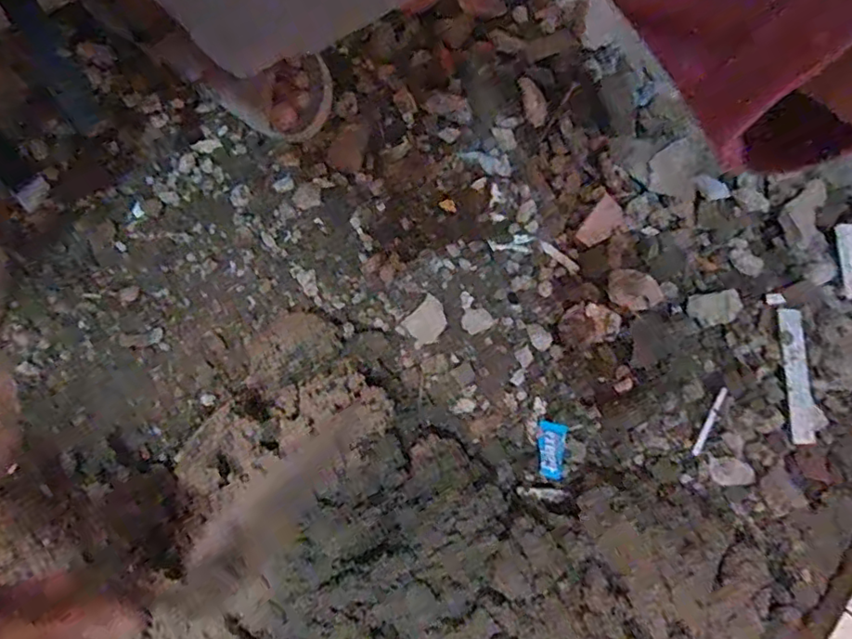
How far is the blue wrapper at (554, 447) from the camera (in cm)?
51.0
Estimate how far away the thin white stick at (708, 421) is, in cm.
51.6
